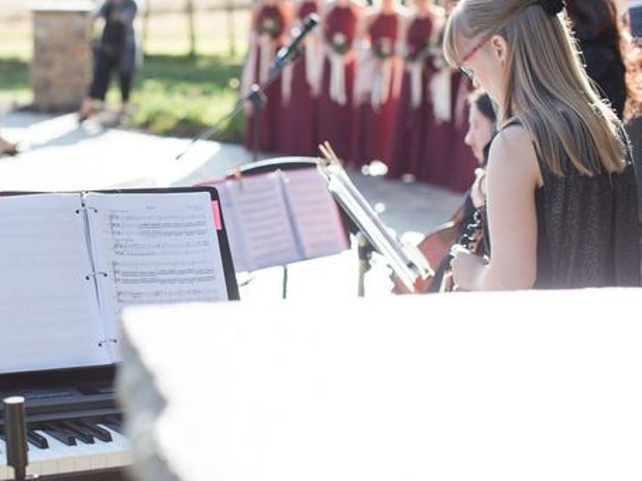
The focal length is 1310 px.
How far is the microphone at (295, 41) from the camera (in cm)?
663.7
